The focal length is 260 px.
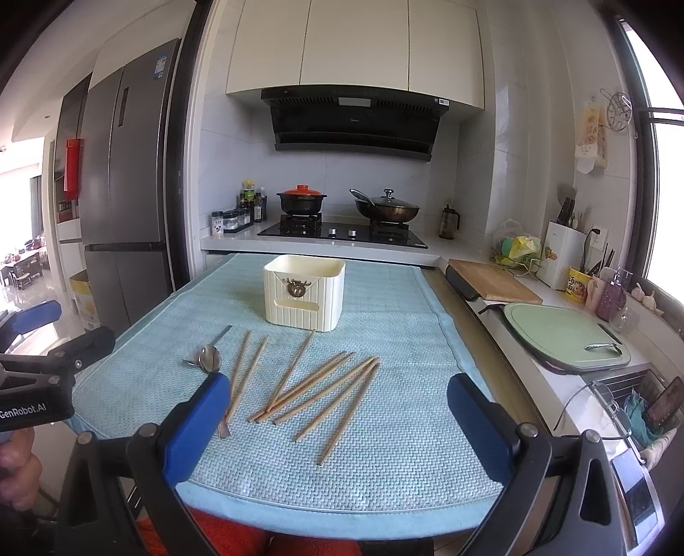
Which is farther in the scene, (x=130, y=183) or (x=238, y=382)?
(x=130, y=183)

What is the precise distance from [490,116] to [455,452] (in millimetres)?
1276

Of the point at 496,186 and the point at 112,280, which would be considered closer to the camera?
the point at 496,186

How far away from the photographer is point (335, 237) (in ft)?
3.681

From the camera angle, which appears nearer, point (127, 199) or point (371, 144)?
point (127, 199)

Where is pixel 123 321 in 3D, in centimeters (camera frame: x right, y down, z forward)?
(-133.9, 16.1, 122.8)

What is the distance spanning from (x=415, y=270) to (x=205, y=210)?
950 millimetres

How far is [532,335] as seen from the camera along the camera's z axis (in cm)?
42.3

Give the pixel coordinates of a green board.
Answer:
[564, 334]

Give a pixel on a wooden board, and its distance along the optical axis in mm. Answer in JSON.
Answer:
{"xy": [492, 280], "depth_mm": 702}

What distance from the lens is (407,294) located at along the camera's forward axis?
77.7 cm

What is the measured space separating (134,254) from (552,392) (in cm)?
161.8

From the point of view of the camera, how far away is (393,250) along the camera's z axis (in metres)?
1.010

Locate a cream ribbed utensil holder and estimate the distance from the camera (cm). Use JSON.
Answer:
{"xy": [305, 292], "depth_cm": 52.5}

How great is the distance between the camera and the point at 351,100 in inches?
39.96

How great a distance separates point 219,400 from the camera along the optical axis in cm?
9.8

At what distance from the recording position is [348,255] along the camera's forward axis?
3.376 feet

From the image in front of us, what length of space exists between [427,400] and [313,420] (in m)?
0.186

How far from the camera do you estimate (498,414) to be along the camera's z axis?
74mm

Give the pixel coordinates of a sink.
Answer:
(638,380)

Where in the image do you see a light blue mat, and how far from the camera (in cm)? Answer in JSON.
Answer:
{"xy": [406, 428], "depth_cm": 33.4}

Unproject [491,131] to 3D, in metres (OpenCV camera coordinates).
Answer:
(0.689, -0.734, 0.855)
